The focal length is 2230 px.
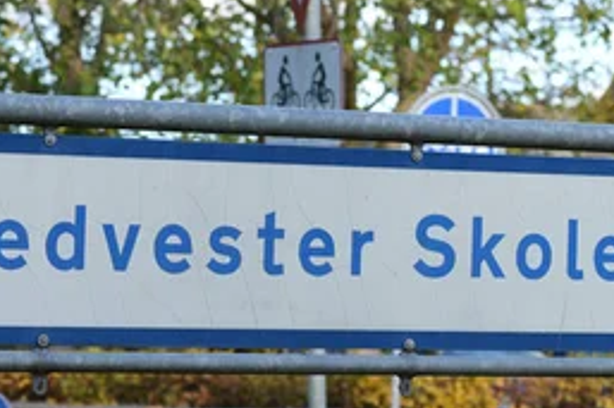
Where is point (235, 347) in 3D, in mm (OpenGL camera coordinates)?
(-141, -282, -4381)

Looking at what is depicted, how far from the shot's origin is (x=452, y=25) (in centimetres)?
2001

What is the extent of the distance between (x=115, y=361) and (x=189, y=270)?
26 cm

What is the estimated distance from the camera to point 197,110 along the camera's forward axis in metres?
4.23

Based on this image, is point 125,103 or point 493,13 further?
point 493,13

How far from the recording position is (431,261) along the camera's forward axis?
4.48 m

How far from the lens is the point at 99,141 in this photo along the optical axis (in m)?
4.28

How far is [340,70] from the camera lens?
872 cm

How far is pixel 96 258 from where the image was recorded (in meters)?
4.28

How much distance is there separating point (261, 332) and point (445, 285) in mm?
396

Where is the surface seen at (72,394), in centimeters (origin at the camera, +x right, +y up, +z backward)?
(-223, -182, -2125)

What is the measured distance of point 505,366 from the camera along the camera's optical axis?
4.43 m

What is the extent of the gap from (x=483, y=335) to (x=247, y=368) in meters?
0.52

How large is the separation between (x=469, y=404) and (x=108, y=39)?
15.2 ft

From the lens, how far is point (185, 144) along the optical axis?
4.32 meters

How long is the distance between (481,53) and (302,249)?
634 inches

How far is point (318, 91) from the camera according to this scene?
342 inches

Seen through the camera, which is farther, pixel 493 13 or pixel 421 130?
pixel 493 13

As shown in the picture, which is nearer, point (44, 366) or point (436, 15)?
point (44, 366)

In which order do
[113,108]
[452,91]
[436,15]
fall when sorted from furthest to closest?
[436,15] > [452,91] > [113,108]

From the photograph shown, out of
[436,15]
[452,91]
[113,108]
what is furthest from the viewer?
[436,15]

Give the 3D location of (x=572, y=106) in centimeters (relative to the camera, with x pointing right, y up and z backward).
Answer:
(262, 97, -2212)

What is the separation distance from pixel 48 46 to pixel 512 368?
55.3 ft
